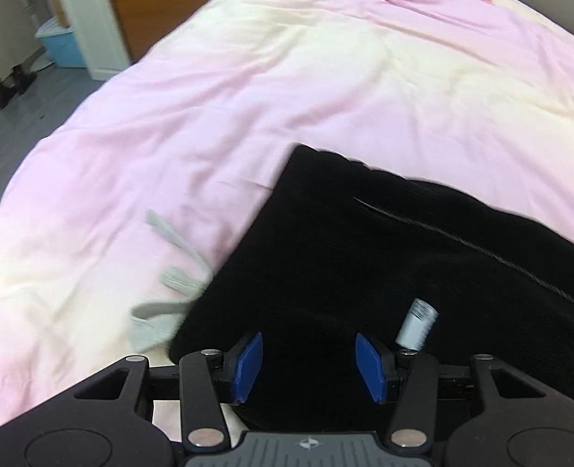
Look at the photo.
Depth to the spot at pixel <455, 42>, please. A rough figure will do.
0.41m

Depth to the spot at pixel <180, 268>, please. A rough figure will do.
0.23m

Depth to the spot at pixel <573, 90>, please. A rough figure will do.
0.34m

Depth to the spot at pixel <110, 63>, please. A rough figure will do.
1.30m

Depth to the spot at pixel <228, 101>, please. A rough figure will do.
0.33m

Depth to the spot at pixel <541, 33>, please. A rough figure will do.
0.42m

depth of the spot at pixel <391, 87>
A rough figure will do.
0.35m

